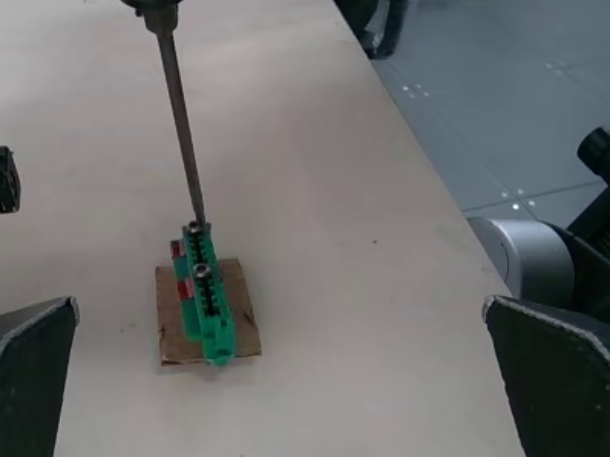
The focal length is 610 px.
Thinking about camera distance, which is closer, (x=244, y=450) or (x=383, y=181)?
(x=244, y=450)

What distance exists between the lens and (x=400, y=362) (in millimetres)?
170

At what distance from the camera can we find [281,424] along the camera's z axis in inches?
6.03

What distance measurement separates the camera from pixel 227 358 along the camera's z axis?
15.8 cm

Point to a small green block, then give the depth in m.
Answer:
(201, 296), 0.164 m

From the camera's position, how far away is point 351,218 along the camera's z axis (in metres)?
0.214

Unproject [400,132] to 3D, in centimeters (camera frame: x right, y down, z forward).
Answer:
(3.8, -3.8, 25.4)

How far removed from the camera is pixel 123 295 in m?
0.180

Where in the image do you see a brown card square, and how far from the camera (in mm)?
(178, 345), 165 mm

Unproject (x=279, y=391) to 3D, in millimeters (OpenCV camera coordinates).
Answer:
(-7, 44, 161)

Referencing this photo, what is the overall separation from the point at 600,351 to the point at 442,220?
142mm

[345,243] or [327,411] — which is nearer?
[327,411]

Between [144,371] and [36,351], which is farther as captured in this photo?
[144,371]

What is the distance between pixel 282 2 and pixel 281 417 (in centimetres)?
25.2

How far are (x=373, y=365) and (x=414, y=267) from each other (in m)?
0.042

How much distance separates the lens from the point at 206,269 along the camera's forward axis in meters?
0.168

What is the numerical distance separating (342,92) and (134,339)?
154 millimetres

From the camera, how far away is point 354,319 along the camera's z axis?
181 millimetres

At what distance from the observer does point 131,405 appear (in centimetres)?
15.3
